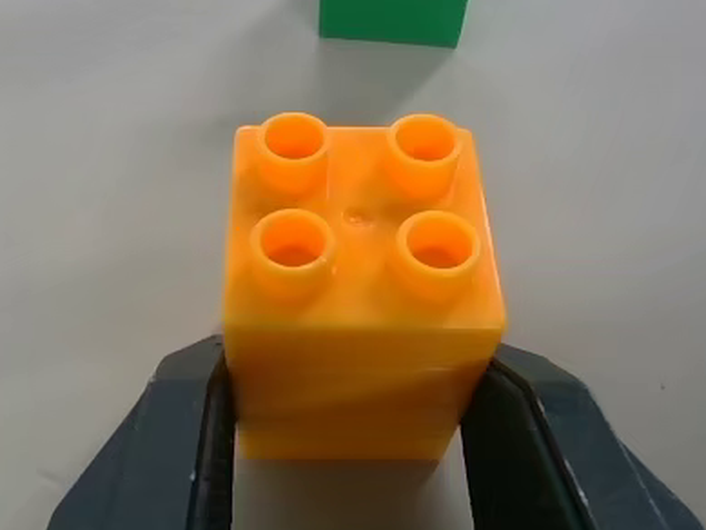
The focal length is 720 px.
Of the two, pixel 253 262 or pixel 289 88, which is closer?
pixel 253 262

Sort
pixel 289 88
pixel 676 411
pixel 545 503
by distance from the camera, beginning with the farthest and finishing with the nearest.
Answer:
pixel 289 88 > pixel 676 411 > pixel 545 503

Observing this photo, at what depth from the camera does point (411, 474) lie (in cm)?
9.3

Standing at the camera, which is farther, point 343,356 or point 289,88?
point 289,88

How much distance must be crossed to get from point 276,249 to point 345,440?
0.030 m

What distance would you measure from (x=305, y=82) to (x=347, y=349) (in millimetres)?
88

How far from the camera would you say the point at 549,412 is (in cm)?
7.5

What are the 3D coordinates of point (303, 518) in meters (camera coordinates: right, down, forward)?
(-0.006, 0.033, 0.090)

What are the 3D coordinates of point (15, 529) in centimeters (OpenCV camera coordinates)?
(-4.7, 3.6, 9.3)

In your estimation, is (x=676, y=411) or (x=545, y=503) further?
(x=676, y=411)

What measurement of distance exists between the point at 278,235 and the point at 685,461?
59 millimetres

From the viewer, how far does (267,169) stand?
8.8cm

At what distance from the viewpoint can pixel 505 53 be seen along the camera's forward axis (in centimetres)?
15.7

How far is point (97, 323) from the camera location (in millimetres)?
112

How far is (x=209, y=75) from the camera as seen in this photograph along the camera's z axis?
156mm

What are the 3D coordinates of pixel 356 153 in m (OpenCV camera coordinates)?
(0.000, -0.014, 0.095)

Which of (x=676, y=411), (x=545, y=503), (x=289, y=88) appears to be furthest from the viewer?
(x=289, y=88)

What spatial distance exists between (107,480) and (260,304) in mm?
26

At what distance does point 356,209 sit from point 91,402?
49 mm

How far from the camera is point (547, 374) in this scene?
3.22 inches

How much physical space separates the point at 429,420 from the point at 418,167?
0.034 m

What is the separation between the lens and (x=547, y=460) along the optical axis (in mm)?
71

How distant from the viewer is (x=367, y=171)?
0.093 metres
